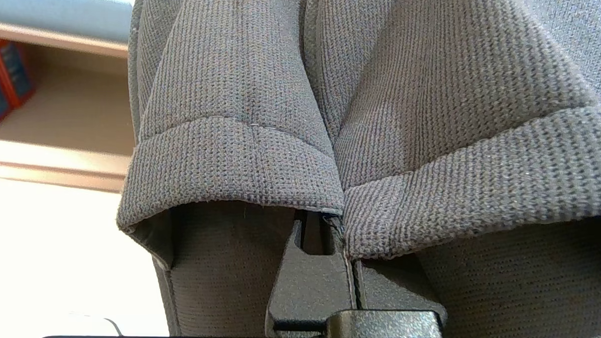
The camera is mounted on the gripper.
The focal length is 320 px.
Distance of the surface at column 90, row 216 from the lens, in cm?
about 83.4 cm

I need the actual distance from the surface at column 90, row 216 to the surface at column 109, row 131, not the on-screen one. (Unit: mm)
about 268 mm

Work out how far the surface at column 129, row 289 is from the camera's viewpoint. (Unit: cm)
about 71.9 cm

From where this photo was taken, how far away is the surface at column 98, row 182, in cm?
about 88.4 cm

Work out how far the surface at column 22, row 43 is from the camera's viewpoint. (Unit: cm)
about 91.9 cm

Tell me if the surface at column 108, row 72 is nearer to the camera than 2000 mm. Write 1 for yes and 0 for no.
1

